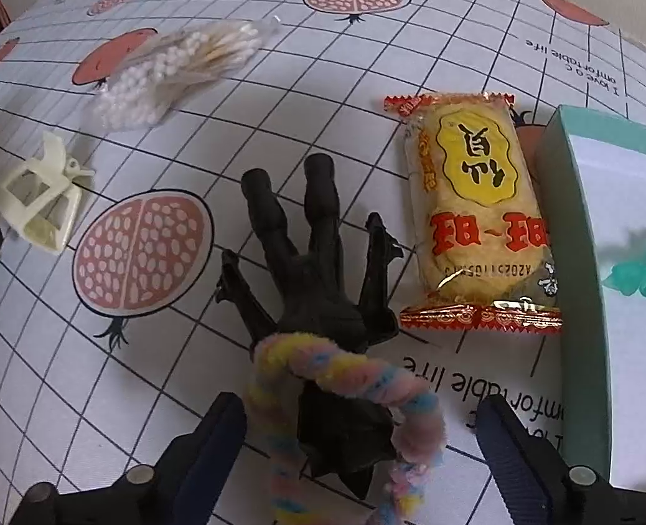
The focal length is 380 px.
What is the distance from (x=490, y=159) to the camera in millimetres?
122

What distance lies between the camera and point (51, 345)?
5.38 inches

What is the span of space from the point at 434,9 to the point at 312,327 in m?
0.224

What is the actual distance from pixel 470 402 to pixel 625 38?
31.1cm

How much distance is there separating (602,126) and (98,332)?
9.06 inches

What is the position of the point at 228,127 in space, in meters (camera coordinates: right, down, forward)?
(-0.046, -0.065, 0.172)

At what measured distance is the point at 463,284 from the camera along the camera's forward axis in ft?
0.366

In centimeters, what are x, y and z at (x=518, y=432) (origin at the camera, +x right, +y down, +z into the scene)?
(4.8, 4.1, 7.9)

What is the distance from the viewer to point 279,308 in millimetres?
134

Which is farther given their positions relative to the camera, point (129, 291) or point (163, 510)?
point (129, 291)

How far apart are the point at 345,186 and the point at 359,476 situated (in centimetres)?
10.7

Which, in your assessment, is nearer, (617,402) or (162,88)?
(617,402)

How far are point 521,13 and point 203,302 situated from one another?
0.276 m

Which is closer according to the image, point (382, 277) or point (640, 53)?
point (382, 277)

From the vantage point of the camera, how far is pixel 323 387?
0.272ft

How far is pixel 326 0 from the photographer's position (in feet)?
0.710

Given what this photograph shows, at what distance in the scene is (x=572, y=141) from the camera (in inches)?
5.39

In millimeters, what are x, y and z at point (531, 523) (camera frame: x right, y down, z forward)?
(45, 57, 60)

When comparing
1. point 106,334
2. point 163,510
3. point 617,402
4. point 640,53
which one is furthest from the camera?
point 640,53

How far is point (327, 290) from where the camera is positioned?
11.5cm

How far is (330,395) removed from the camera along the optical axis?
3.76 inches

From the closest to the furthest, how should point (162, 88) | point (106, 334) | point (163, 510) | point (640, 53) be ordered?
point (163, 510) → point (106, 334) → point (162, 88) → point (640, 53)

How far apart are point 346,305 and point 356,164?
0.070 meters
